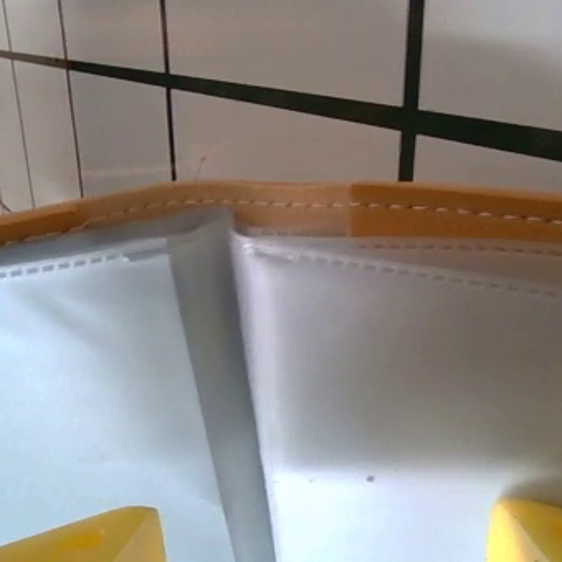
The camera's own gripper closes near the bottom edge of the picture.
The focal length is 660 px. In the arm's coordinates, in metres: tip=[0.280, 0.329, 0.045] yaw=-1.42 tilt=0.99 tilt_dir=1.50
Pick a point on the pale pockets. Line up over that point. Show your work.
Pale pockets: at (445, 440)
Spot straight below the gripper: (359, 524)
Error right in the image ≈ 0.011 m
Error up in the image ≈ 0.017 m
Image right, in the arm's axes = (cos(yaw), sin(yaw)) = (cos(-1.42), sin(-1.42)) = (0.150, -0.989)
Image up, in the arm's axes = (-sin(yaw), cos(yaw)) = (0.989, 0.150)
Move = error right × image right + error up × image up = 0.011 × (0.150, -0.989) + 0.017 × (0.989, 0.150) = (0.018, -0.008) m
Goal = tip + move = (0.280, 0.329) + (0.018, -0.008) = (0.298, 0.321) m
Length of the move = √(0.018² + (-0.008)²) = 0.01970 m
Lined up before the move (within 0.02 m)? 0.01970 < 0.02, so yes
